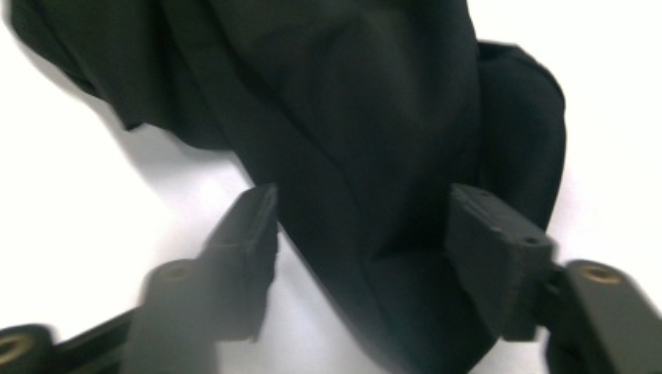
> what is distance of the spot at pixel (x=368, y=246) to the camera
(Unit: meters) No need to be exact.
The depth of the spot at pixel (x=368, y=246) is 0.12 meters.
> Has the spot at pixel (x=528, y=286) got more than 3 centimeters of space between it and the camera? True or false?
true
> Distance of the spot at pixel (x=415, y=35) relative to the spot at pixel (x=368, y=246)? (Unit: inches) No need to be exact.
The vector from the spot at pixel (x=368, y=246) to the spot at pixel (x=415, y=35) has a length of 3 inches.
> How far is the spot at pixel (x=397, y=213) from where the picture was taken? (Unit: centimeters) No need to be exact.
From the viewpoint of this photo, the spot at pixel (x=397, y=213) is 12 centimeters away.
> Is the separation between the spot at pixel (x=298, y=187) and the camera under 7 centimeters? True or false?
false
